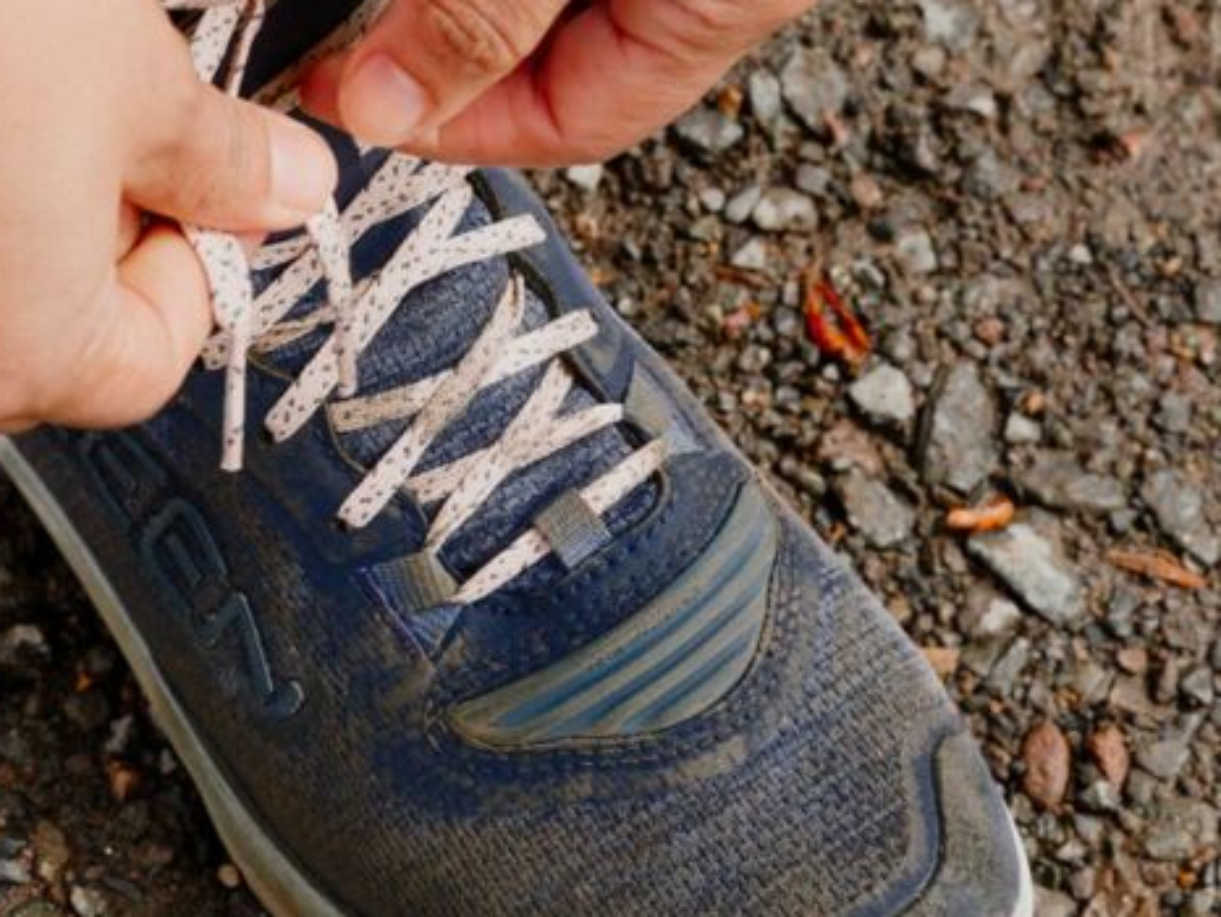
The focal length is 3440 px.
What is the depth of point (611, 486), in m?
0.551
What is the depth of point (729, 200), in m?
0.633
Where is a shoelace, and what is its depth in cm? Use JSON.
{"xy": [396, 189], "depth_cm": 54.3}
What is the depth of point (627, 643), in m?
0.542
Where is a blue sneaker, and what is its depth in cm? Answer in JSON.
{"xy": [509, 585], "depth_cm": 54.9}
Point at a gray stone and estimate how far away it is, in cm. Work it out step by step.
Pixel: (960, 433)
Edge pixels: (955, 493), (965, 360)
Size in pixels = sqrt((965 - 955)^2 + (493 - 360)^2) = 133 px
Real size: about 2.4 cm
Depth = focal length * real size / size in pixels = 3440 * 2.4 / 133 = 62.1 cm
